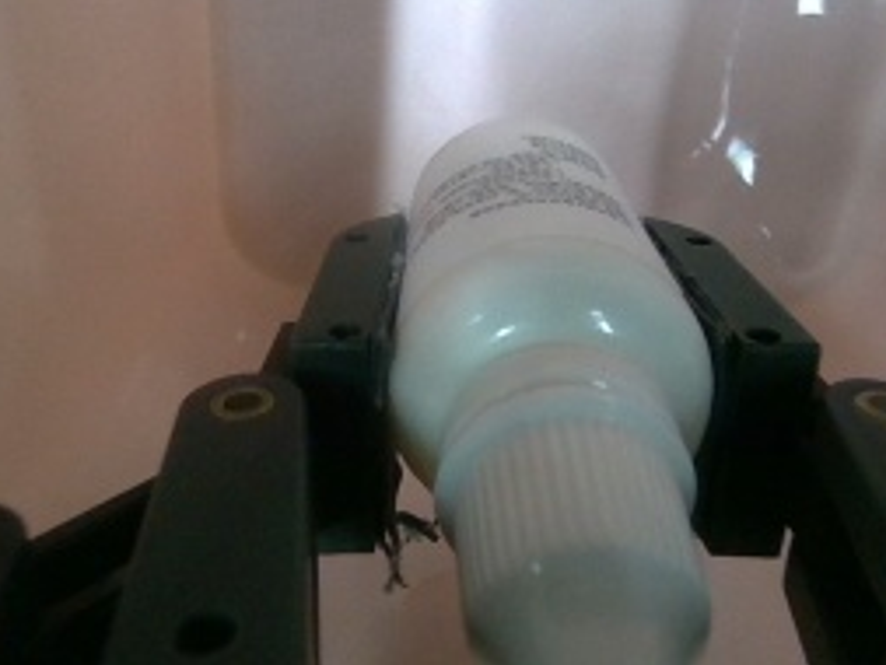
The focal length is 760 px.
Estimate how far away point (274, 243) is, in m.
0.17
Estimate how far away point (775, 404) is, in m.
0.08
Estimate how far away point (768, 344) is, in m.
0.07
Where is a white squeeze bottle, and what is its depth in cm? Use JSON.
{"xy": [551, 362], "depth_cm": 6.9}
